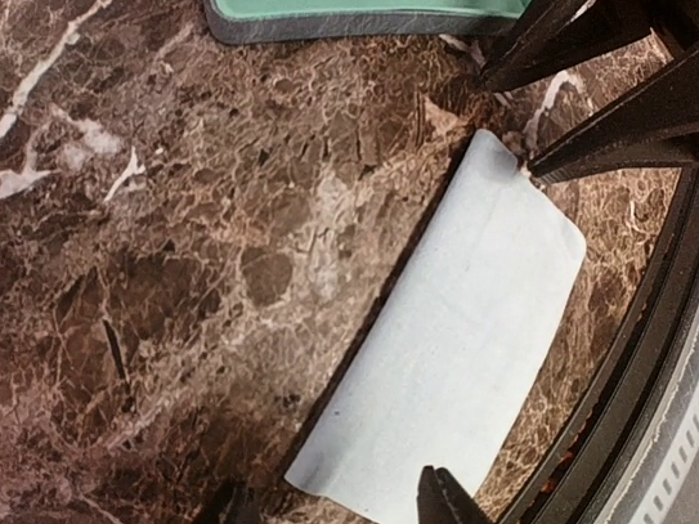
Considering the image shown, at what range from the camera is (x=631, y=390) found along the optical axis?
0.178 metres

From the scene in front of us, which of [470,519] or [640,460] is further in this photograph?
[640,460]

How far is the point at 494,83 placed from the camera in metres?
0.149

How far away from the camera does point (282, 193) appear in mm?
131

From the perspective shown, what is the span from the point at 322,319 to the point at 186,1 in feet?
0.380

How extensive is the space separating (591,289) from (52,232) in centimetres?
20.2

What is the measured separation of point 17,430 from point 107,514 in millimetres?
36

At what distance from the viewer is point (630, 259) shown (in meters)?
0.185

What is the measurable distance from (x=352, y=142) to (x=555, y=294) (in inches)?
3.89

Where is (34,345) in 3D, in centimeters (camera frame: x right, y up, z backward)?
(-8.8, -2.4, -10.1)

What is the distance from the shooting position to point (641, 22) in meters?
0.128

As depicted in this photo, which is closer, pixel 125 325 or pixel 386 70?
pixel 125 325

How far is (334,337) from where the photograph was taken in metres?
0.132

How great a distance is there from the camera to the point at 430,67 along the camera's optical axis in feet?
0.509

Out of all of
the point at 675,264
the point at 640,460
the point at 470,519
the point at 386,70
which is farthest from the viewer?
the point at 675,264

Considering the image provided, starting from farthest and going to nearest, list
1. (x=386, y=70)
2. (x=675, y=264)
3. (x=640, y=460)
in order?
1. (x=675, y=264)
2. (x=640, y=460)
3. (x=386, y=70)

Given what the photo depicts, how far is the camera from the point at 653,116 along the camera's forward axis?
9.7 cm

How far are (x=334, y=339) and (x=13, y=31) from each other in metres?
0.150

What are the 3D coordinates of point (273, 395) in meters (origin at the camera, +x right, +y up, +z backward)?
(-0.022, -0.039, -0.124)

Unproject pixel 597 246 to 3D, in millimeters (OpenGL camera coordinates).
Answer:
(111, 7, -177)

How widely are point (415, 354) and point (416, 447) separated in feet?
0.103

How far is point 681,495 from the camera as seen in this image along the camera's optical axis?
189 millimetres

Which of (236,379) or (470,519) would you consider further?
(236,379)
